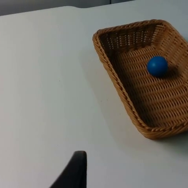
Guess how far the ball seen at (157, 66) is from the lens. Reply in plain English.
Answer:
It's about 51.5 cm away.
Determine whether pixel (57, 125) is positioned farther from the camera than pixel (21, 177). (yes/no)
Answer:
yes
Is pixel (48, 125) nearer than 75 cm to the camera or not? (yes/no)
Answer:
yes
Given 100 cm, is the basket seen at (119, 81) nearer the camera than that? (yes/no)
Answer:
yes
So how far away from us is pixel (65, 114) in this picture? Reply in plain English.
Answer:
Somewhere near 48.6 cm.
